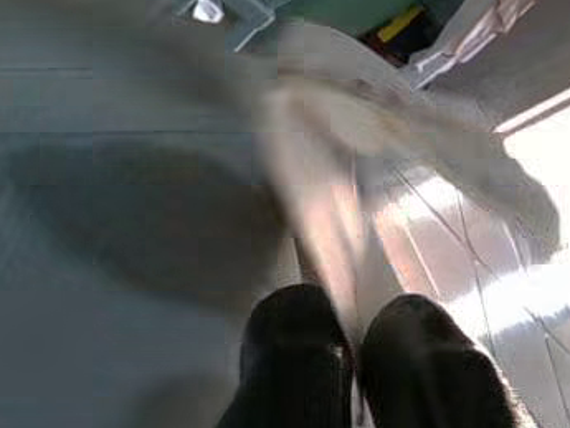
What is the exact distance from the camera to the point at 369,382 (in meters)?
0.09

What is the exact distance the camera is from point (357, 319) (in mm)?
101

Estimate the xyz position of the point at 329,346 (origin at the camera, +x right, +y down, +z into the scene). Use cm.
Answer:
(0.5, 1.6, 7.8)

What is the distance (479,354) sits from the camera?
0.250ft

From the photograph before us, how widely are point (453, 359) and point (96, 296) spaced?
79 mm

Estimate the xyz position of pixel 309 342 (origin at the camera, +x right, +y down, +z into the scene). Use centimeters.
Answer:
(0.3, 1.5, 7.7)

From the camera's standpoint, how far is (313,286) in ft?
0.31

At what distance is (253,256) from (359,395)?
0.05 metres

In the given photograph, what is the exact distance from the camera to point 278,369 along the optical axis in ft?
0.24

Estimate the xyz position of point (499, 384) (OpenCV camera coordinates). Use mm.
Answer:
(24, 19, 72)

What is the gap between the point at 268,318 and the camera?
8.4 centimetres

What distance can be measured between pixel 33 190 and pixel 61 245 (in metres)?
0.01

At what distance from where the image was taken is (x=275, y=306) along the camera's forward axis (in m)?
0.09

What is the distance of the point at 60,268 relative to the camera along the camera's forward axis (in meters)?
0.13

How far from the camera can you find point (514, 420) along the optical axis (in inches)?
2.63
